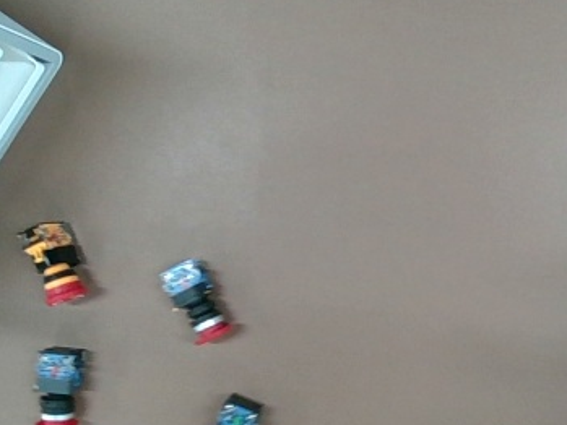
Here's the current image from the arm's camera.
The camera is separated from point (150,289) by 63.2 cm.
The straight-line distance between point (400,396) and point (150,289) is 26.5 cm.
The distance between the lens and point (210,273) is 62.2 cm.
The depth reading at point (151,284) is 63.1 cm.
